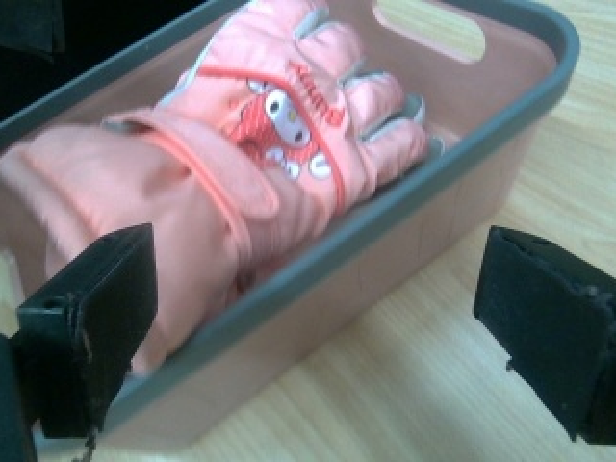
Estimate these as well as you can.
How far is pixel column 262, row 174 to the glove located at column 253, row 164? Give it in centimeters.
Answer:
0.5
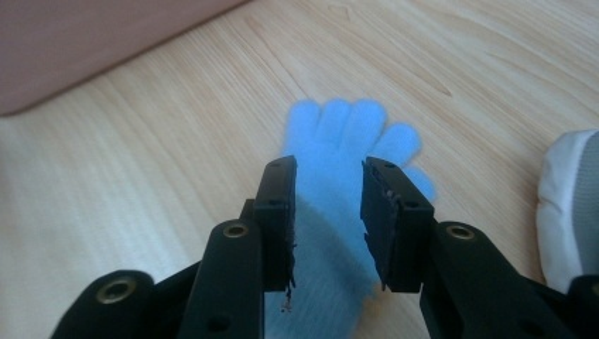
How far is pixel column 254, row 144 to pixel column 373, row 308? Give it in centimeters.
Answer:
10.4
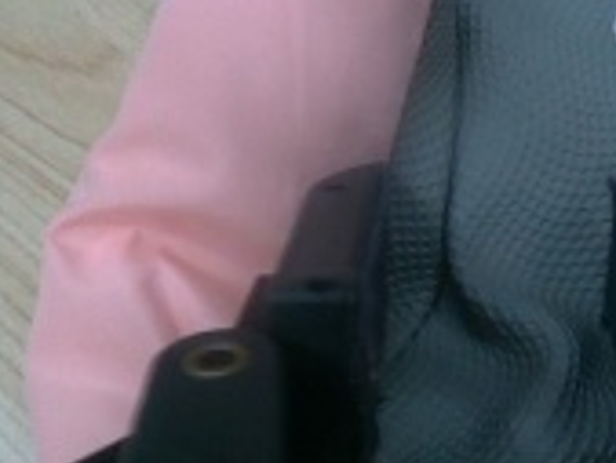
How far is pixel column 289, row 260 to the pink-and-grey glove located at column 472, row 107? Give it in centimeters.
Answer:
3.9
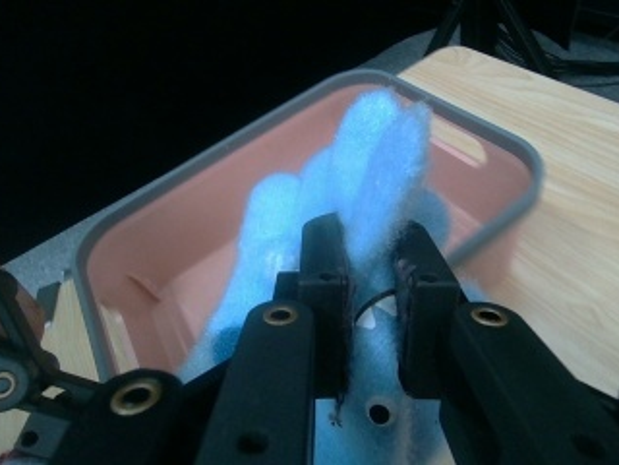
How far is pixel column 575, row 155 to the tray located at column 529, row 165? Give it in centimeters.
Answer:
13.9
